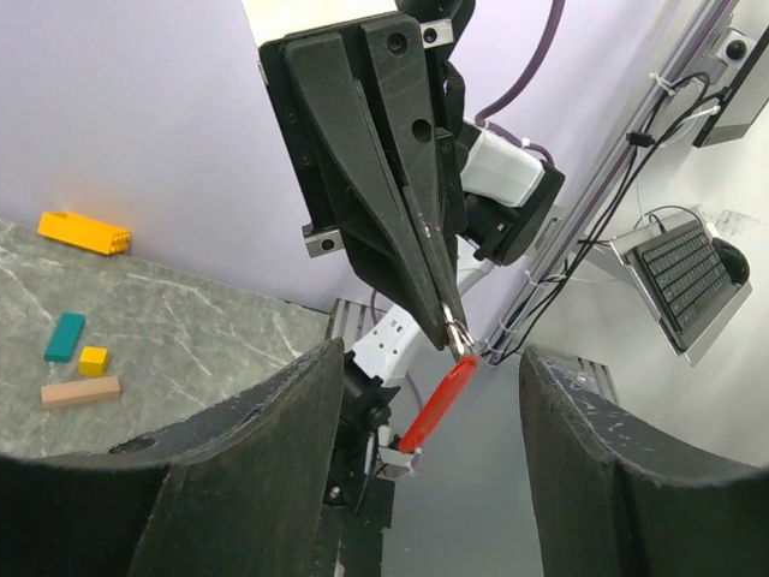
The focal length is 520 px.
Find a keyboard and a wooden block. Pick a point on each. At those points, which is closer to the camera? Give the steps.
Keyboard: pixel (677, 263), depth ≈ 74.0 cm
Wooden block: pixel (94, 390), depth ≈ 61.0 cm
Comparison: 61.0 < 74.0
Closer to the camera: wooden block
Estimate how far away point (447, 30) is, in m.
0.22
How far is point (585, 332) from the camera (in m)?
1.20
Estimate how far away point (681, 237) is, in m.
0.81
